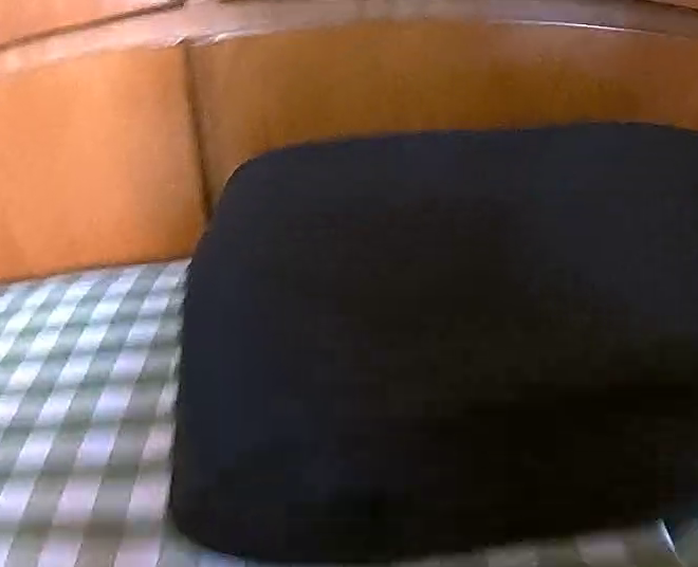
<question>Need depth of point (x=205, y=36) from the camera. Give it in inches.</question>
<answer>Its depth is about 15.6 inches.</answer>
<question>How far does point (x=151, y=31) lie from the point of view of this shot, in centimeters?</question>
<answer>Point (x=151, y=31) sits about 39.3 centimeters away.</answer>
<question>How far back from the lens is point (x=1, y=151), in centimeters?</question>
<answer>That's 42.0 centimeters.</answer>
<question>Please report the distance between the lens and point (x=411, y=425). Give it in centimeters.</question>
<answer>Its depth is about 18.6 centimeters.</answer>
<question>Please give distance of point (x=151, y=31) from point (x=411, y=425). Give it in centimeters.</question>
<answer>About 33.0 centimeters, straight-line.</answer>
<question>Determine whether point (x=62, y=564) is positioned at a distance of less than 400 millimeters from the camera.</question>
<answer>yes</answer>
